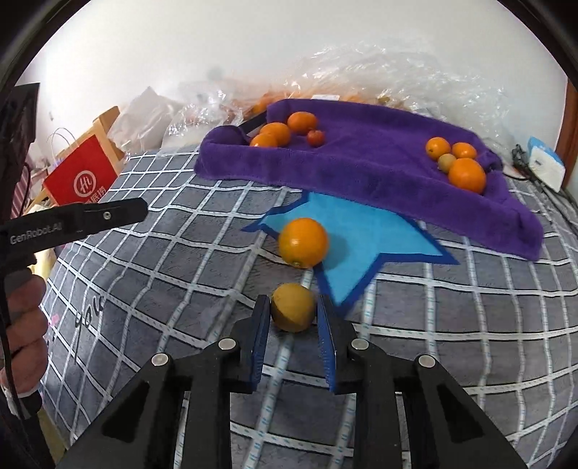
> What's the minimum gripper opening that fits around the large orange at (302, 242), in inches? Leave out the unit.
1.3
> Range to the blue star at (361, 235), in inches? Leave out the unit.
6.5
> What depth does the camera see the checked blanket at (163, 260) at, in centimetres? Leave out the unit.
16.9
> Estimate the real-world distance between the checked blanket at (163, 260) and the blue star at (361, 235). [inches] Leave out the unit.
6.6
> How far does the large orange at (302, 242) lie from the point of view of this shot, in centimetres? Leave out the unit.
13.7
